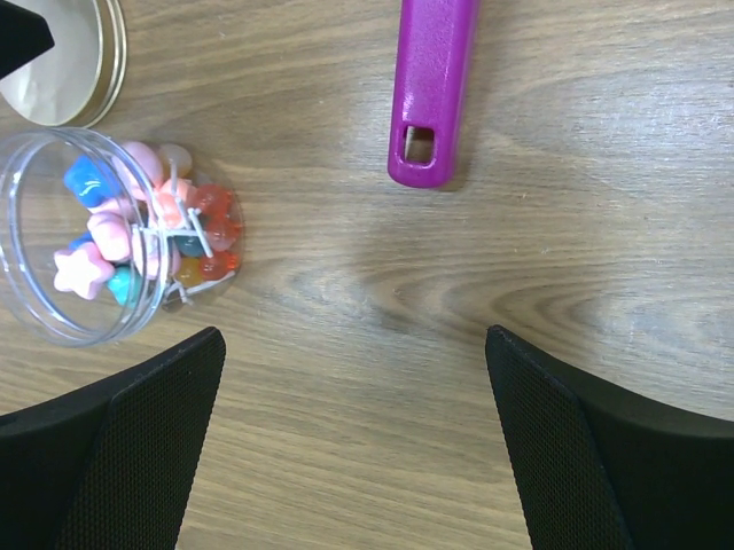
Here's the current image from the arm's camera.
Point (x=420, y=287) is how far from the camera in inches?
~7.3 inches

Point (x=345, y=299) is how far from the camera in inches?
~7.8 inches

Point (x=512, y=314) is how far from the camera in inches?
~6.8 inches

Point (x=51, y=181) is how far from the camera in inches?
~9.7 inches

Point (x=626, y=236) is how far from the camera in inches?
~6.1 inches

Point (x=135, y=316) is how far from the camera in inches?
~7.4 inches

